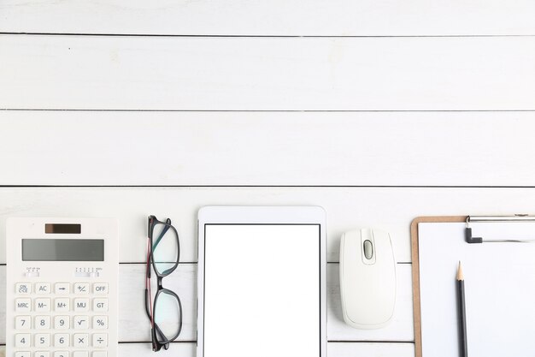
In this image, the depth of the calculator display screen at <62, 250> is roughly 73.1 centimeters.
In this image, the depth of the eyeglass lens at <164, 248> is roughly 75.8 centimeters.
In this image, the depth of the eyeglass frame at <159, 282> is roughly 74.9 centimeters.
In this image, the depth of the eyeglasses at <162, 296> is roughly 75.6 centimeters.
In this image, the depth of the surface at <213, 236> is roughly 75.0 centimeters.
